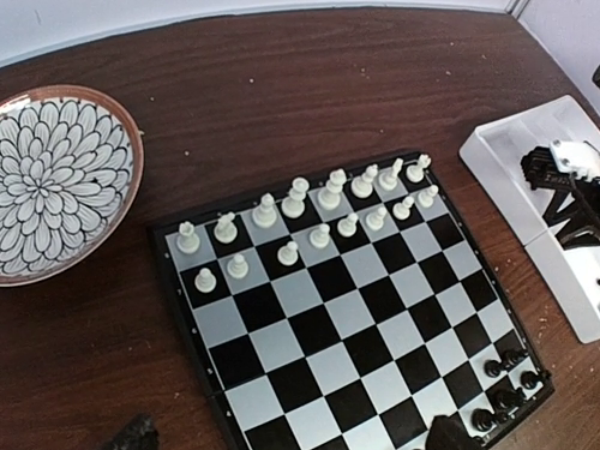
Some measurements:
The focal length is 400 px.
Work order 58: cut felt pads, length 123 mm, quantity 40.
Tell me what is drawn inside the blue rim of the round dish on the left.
The dish's rim is brown rather than blue, and inside it is a dark-outlined flower-like petal pattern on white.
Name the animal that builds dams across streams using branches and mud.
The beaver builds dams across streams using branches and mud.
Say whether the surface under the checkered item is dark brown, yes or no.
Yes, the surface under it is dark brown.
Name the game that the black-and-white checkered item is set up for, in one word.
Chess
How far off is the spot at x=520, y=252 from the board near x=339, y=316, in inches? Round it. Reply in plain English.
Roughly 9 in in a straight line.
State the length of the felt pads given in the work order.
The felt pads are to be cut to a length of 123 mm.
